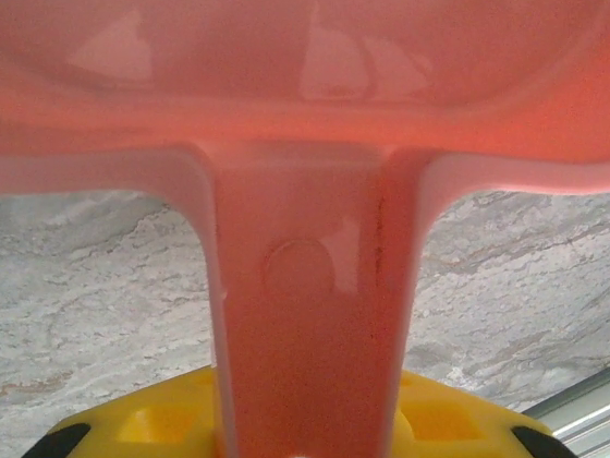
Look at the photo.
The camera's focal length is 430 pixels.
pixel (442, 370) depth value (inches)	6.9
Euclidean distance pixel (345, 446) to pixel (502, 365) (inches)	5.7
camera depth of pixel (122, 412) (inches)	2.5
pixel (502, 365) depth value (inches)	7.2
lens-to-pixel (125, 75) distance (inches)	3.2
